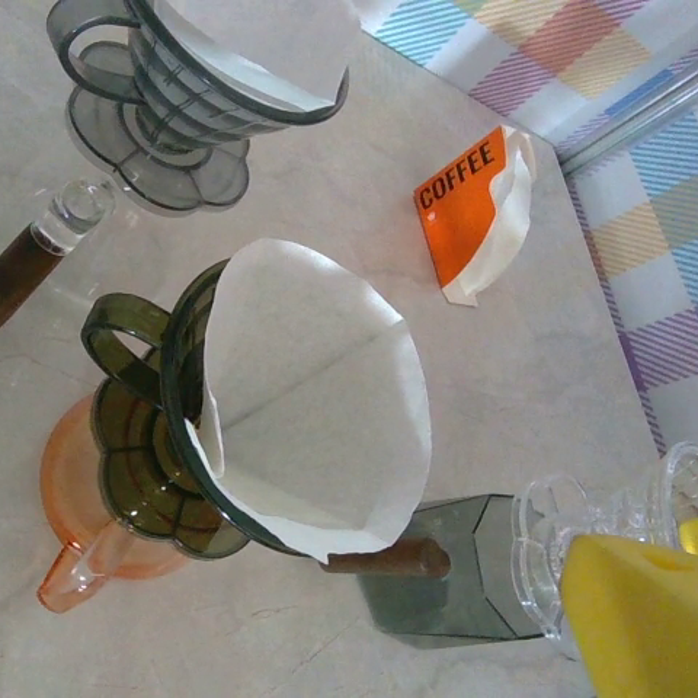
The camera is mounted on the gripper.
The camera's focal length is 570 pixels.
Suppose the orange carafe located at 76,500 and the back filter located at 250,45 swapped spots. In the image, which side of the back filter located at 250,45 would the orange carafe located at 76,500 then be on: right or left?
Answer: right
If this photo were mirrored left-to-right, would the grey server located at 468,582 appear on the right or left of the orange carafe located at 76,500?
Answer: left
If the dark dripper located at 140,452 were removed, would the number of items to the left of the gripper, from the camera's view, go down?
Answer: yes
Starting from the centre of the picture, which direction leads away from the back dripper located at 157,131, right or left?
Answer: right
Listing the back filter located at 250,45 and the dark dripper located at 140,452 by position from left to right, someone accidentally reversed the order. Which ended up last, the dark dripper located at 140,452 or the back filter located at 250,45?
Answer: the dark dripper
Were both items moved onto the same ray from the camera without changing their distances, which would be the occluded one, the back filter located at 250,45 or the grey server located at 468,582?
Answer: the grey server
